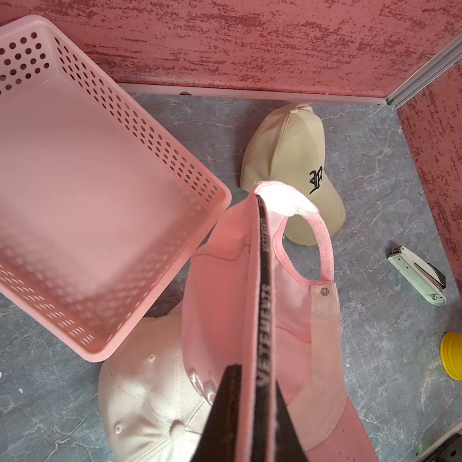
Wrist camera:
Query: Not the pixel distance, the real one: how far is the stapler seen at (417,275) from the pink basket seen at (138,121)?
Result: About 61.0 centimeters
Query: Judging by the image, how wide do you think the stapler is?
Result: About 6.1 centimeters
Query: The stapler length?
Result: About 15.0 centimeters
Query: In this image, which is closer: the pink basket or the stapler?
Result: The pink basket
